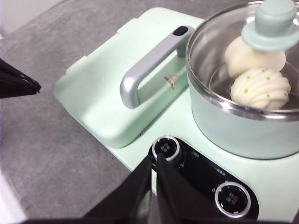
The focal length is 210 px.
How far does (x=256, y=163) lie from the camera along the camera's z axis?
23.3 cm

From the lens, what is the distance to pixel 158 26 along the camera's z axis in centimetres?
36.5

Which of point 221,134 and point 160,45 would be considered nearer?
point 221,134

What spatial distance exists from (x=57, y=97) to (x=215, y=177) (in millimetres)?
258

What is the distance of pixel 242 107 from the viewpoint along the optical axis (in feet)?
0.583

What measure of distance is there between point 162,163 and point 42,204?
0.290 metres

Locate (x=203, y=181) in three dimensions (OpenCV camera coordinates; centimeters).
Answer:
(5.5, 7.7, 23.1)

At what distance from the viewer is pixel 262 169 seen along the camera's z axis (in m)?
0.228

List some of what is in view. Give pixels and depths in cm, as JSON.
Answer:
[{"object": "smooth bun", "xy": [240, 56], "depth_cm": 24.2}, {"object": "ridged bun", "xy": [260, 88], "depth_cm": 21.1}]

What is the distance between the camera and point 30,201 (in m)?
0.321

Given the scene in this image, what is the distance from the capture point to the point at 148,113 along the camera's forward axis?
0.910 ft

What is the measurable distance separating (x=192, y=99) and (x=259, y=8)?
10.8 centimetres

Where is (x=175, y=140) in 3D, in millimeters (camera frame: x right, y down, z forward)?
(26, 34, 246)

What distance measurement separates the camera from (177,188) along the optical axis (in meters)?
0.083

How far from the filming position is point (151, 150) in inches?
9.99

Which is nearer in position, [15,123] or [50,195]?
[50,195]

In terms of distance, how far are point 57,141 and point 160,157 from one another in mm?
316

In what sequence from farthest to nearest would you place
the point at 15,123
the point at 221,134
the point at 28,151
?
the point at 15,123, the point at 28,151, the point at 221,134
